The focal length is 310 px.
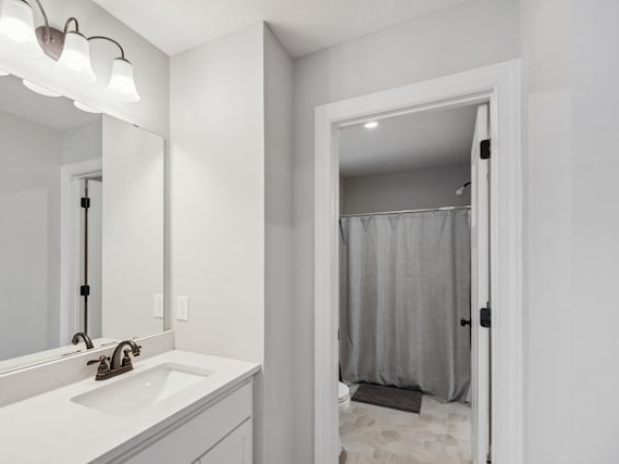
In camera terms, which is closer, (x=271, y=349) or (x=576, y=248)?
(x=576, y=248)

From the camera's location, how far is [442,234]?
3090 millimetres

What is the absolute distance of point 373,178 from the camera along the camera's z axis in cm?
413

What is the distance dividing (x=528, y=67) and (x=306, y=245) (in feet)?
3.76

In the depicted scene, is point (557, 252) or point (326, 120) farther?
point (326, 120)

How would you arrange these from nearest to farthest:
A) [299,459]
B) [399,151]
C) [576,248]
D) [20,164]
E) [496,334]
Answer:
[576,248], [20,164], [496,334], [299,459], [399,151]

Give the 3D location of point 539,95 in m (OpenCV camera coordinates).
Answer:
(0.73, -0.44, 1.00)

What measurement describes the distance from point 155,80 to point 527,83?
167cm

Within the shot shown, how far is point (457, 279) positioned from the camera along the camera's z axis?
2.99 metres

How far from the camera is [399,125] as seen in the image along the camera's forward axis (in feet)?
8.42

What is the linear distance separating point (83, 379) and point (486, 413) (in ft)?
5.59

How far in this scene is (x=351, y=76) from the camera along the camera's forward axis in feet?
5.08

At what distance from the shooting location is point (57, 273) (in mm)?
1146

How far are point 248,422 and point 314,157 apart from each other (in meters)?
1.27

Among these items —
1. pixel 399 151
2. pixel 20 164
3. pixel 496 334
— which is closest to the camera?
pixel 20 164

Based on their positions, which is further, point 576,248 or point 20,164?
point 20,164

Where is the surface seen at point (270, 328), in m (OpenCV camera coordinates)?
(-0.18, 0.45, 1.40)

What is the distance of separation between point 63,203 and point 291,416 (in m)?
1.44

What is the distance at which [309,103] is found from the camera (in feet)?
5.37

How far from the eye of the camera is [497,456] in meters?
1.25

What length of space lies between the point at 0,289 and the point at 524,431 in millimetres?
1937

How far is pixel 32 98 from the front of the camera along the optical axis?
1.08m

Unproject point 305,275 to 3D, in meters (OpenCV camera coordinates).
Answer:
(-0.03, 0.23, 1.61)
